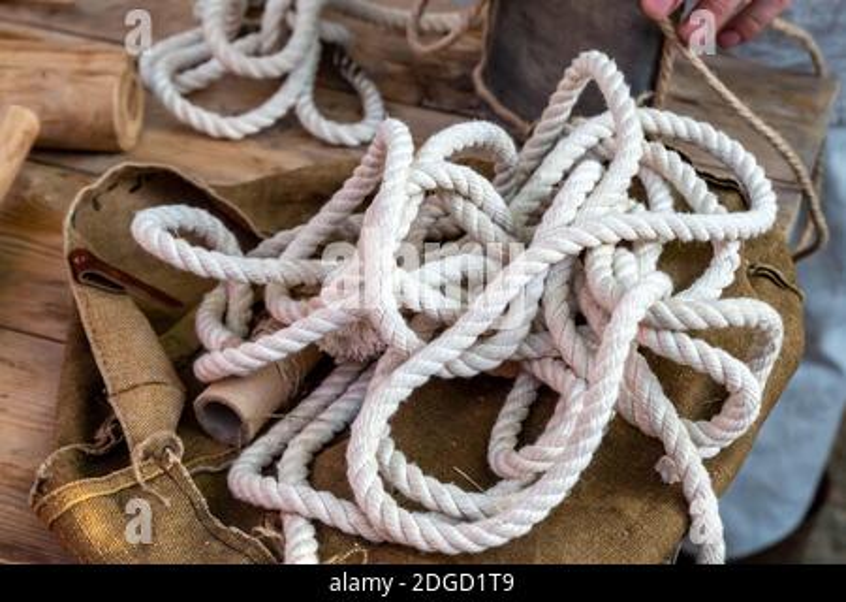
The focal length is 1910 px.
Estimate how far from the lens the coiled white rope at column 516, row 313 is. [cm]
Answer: 120.8 cm
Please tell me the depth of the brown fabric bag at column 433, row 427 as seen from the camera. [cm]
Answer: 123.9 cm
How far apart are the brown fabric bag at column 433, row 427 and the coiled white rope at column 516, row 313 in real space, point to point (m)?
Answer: 0.096 m
